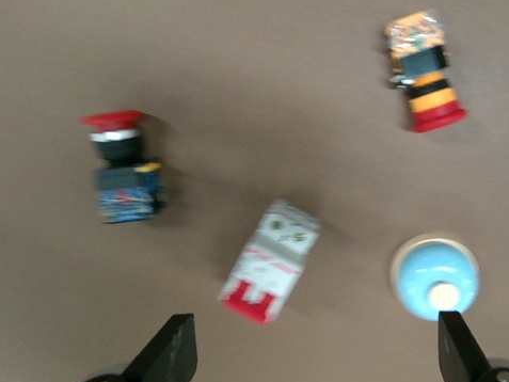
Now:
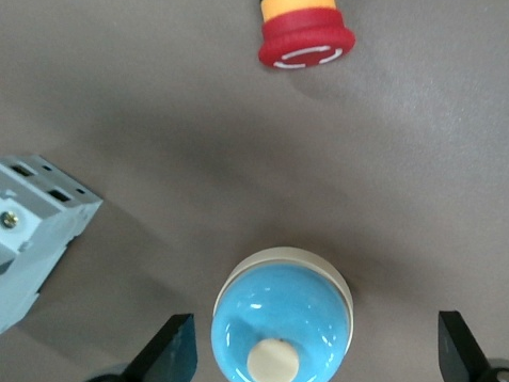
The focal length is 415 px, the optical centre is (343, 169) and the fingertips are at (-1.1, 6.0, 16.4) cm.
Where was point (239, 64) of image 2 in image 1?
[396, 131]
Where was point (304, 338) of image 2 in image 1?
[457, 281]
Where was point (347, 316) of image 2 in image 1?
[473, 267]
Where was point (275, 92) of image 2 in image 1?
[420, 145]
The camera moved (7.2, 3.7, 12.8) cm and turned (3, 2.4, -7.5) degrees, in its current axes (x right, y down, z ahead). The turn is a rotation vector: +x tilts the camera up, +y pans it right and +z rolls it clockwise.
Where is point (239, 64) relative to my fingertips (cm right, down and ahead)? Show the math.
Match in image 1: (396, 131)
Lens distortion: small
With the camera's turn undone = (396, 131) rotated by (-3, -2.4, 7.5) degrees = (381, 159)
Disparity in x = 381 − 239 = 142 px
Pixels from centre = 381 − 343 = 38 px
Depth = (focal length × move right − pixels from centre × move ahead) ÷ disparity = (415 × 7.2 − 38 × 12.8) ÷ 142 = (2988 − 486.4) ÷ 142 = 2501.6 ÷ 142 = 17.6 cm
Right of the camera = (x − centre x) × depth ÷ focal length = (239 − 343) × 17.6 ÷ 415 = -4.4 cm
Down from the camera = (y − centre y) × depth ÷ focal length = (64 − 169) × 17.6 ÷ 415 = -4.5 cm
From the fingertips = (right, down, depth) − fingertips = (-4.4, -4.5, 17.6) − (-1.1, 6.0, 16.4) = (-3.3, -10.5, 1.2) cm
Would the fingertips close on that exact spot? no
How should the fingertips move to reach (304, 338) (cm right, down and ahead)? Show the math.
Match in image 1: (457, 281)
Lens distortion: small
With the camera's turn undone = (457, 281) rotated by (-3, -2.4, 7.5) degrees = (423, 316)
Disparity in x = 423 − 304 = 119 px
Pixels from centre = 423 − 343 = 80 px
Depth = (focal length × move right − pixels from centre × move ahead) ÷ disparity = (415 × 7.2 − 80 × 12.8) ÷ 119 = (2988 − 1024) ÷ 119 = 1964 ÷ 119 = 16.5 cm
Right of the camera = (x − centre x) × depth ÷ focal length = (304 − 343) × 16.5 ÷ 415 = -1.6 cm
Down from the camera = (y − centre y) × depth ÷ focal length = (338 − 169) × 16.5 ÷ 415 = 6.7 cm
From the fingertips = (right, down, depth) − fingertips = (-1.6, 6.7, 16.5) − (-1.1, 6.0, 16.4) = (-0.5, 0.7, 0.1) cm
Would the fingertips close on that exact spot? yes
